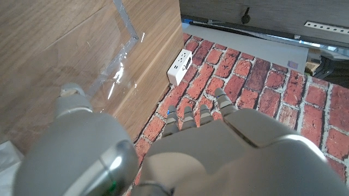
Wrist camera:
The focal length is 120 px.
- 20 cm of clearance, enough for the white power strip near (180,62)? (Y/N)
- Y
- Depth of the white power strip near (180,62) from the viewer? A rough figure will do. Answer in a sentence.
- The white power strip near (180,62) sits 51 cm from the camera.
